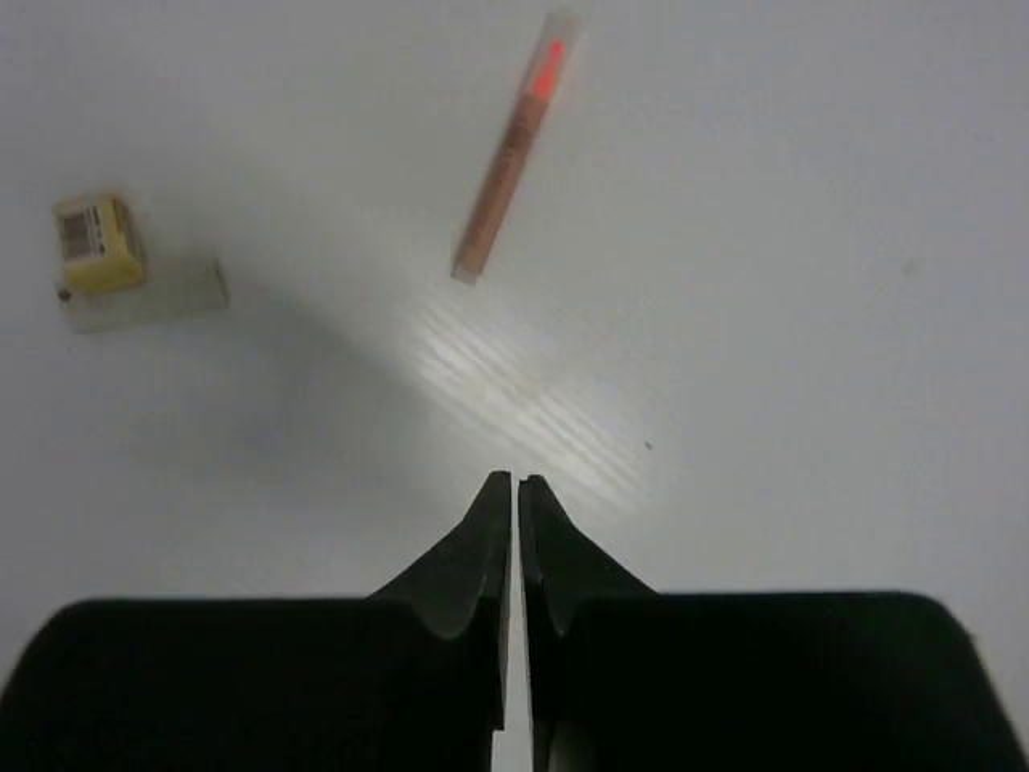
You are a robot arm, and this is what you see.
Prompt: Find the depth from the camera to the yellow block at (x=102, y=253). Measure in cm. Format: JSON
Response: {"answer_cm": 21.4}

